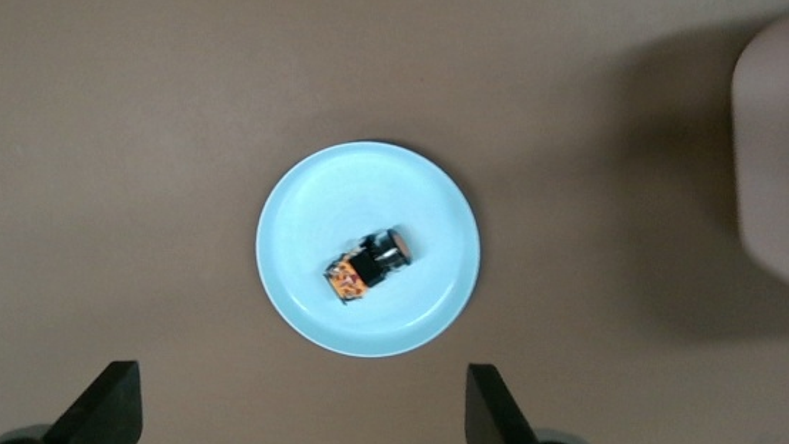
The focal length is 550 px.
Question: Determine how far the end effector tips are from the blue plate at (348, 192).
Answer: Approx. 30.6 centimeters.

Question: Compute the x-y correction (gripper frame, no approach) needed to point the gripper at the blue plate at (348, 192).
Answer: Right by 1.8 centimeters, up by 2.9 centimeters.

